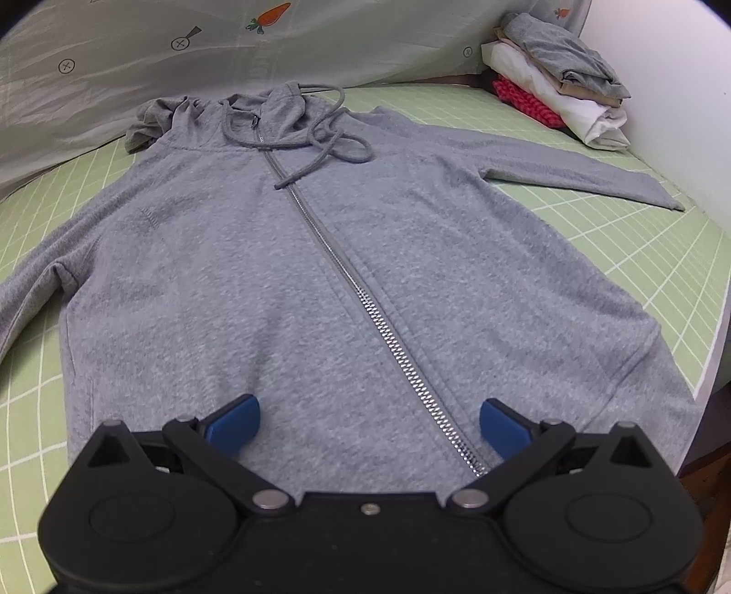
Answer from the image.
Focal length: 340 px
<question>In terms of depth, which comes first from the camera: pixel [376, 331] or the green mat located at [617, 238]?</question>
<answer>pixel [376, 331]</answer>
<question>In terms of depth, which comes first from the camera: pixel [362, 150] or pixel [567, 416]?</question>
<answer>pixel [567, 416]</answer>
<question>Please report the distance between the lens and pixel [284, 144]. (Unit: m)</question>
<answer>0.309</answer>
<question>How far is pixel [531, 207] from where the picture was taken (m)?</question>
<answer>0.298</answer>
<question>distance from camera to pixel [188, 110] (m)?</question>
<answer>0.304</answer>
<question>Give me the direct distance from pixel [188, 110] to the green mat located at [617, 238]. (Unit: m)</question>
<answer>0.509</answer>
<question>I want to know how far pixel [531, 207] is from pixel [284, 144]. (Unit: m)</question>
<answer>0.257</answer>
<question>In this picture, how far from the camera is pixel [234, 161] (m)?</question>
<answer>0.285</answer>
